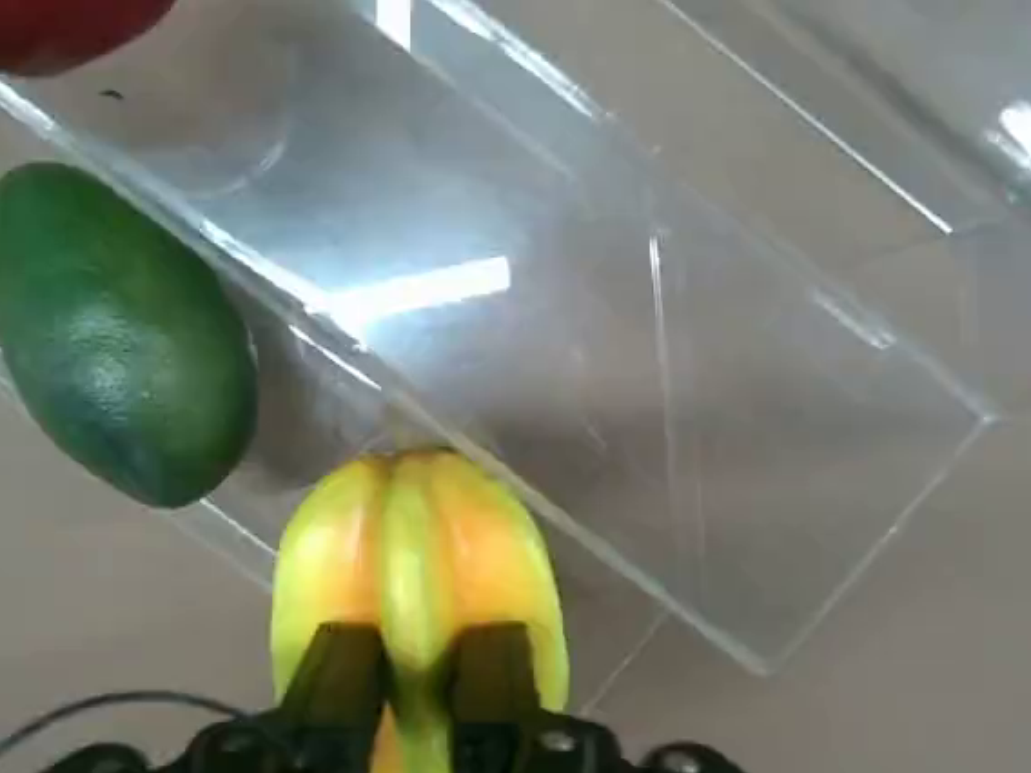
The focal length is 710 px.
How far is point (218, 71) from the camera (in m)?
0.234
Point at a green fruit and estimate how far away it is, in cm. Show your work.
Location: (120, 331)
Endpoints: (40, 424), (178, 242)
Size in the image = √((178 − 40)² + (424 − 242)²) = 228 px
Actual size ≈ 5.6 cm
Distance = focal length × actual size ÷ size in the image = 710 × 5.6 ÷ 228 = 17.4 cm
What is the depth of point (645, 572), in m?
0.252
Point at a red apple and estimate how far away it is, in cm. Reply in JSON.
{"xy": [8, 33], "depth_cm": 10.9}
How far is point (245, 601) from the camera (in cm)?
25.6
